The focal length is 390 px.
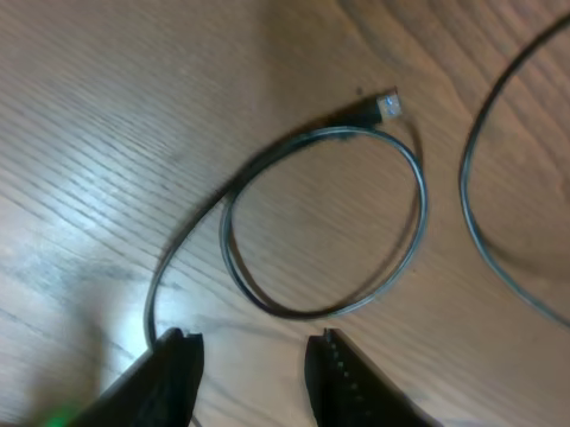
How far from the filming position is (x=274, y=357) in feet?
0.927

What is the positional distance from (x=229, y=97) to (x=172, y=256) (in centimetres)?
10.4

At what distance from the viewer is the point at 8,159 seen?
201mm

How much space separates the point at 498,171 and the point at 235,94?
175mm

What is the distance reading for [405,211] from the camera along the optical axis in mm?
257

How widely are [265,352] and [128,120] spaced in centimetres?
18.4

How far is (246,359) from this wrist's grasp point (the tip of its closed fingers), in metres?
0.199

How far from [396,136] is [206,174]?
4.56 inches

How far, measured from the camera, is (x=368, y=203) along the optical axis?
25.0cm

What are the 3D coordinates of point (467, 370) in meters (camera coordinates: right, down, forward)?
(0.146, 0.127, 0.320)

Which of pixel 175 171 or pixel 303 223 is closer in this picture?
pixel 175 171

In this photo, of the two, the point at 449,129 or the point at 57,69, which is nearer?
the point at 57,69

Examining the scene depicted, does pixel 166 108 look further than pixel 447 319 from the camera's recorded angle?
No

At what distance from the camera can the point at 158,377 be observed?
6.6 cm

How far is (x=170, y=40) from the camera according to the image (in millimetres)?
196

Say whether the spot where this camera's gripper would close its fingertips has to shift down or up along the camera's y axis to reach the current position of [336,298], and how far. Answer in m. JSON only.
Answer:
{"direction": "down", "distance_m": 0.025}

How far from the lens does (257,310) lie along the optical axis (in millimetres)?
265

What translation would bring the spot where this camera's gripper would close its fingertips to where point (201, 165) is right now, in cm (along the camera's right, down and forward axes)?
(-4.0, -6.2, 12.7)

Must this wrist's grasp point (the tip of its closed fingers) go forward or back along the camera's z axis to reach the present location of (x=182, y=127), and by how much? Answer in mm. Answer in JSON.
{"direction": "forward", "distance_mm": 117}

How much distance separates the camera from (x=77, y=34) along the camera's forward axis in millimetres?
186

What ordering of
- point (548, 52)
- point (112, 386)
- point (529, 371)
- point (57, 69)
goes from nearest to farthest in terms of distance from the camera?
1. point (57, 69)
2. point (548, 52)
3. point (112, 386)
4. point (529, 371)

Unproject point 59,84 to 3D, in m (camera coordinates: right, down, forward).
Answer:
(-0.118, -0.068, 0.193)

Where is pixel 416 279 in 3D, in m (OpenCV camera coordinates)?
(0.092, 0.046, 0.278)

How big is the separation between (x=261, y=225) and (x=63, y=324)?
0.483 ft

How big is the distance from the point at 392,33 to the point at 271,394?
0.260 m

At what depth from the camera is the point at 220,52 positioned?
20.2 centimetres

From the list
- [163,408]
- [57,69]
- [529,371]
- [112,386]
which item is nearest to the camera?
[163,408]
